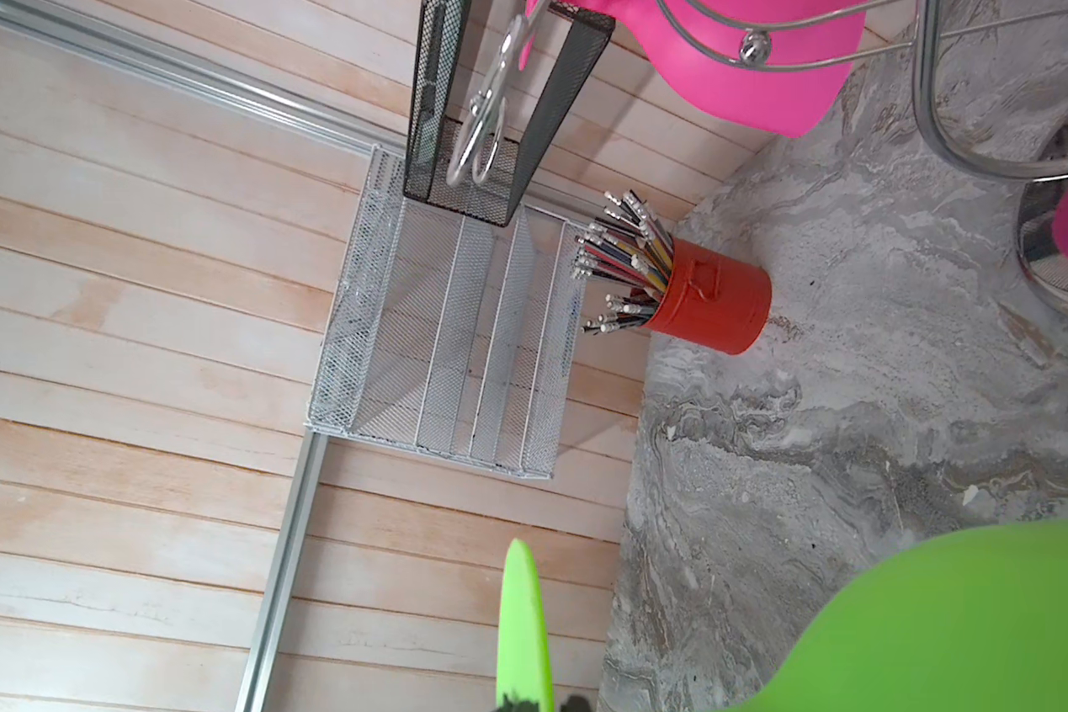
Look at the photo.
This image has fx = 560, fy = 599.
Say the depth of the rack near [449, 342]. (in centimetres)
71.7cm.
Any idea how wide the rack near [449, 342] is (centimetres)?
30.2cm.
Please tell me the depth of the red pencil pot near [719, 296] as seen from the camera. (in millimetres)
559mm.
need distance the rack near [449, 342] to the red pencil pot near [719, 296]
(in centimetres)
33.5cm.
